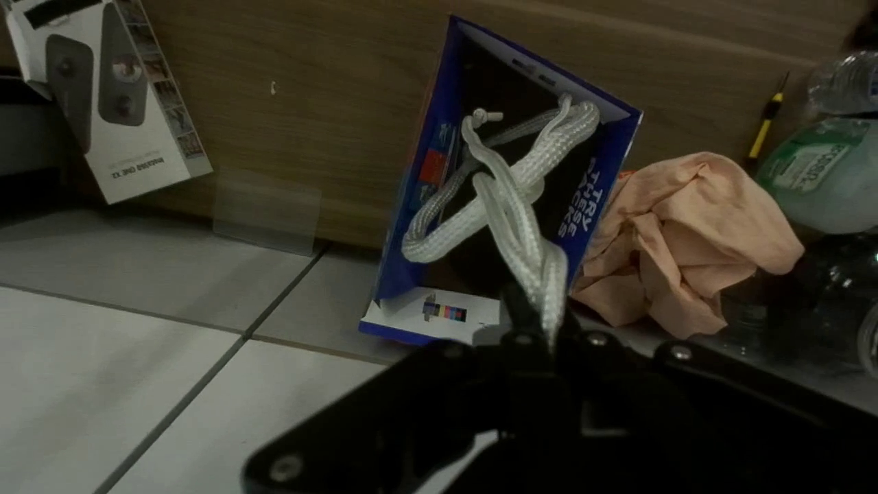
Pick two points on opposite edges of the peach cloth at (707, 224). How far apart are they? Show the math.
True span ≈ 20.9 cm
Endpoints: (662, 328), (734, 162)
Span in the image = √((734 - 662)² + (328 - 162)²) = 181 px
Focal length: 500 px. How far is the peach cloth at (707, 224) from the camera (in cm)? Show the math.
Depth = focal length · true span / span in the image = 500 · 20.9 / 181 = 57.7 cm
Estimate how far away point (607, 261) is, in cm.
62.0
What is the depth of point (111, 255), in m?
0.542
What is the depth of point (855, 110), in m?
0.552
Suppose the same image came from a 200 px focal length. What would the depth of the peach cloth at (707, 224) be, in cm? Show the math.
Depth = focal length · true span / span in the image = 200 · 20.9 / 181 = 23.1 cm
